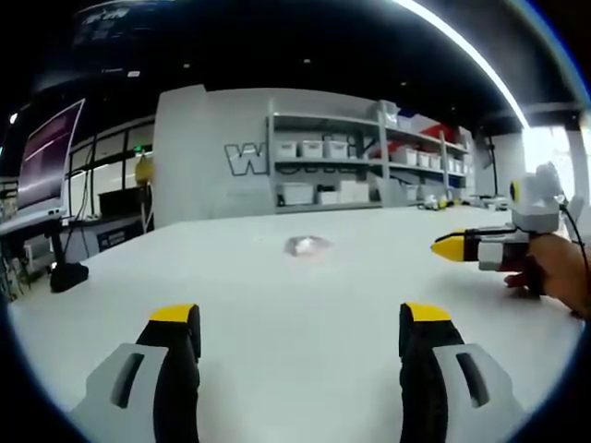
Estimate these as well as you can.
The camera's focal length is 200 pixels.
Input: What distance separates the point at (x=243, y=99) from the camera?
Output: 242.4 cm
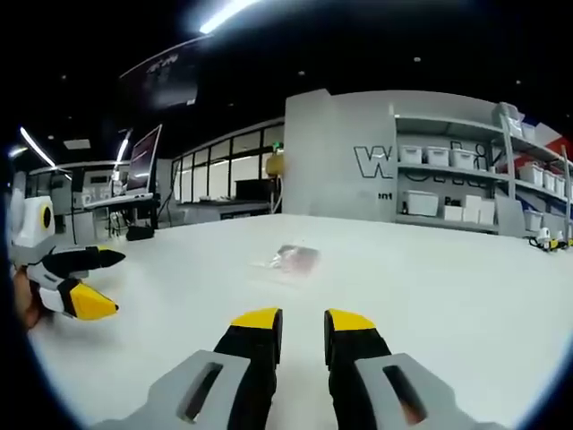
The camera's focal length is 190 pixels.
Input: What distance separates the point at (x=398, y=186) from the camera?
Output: 226.4 cm
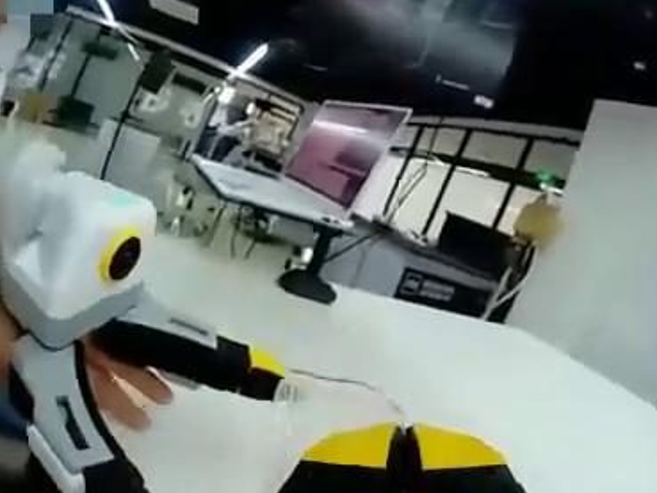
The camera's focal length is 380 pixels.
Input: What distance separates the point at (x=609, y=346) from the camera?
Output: 202.8 cm
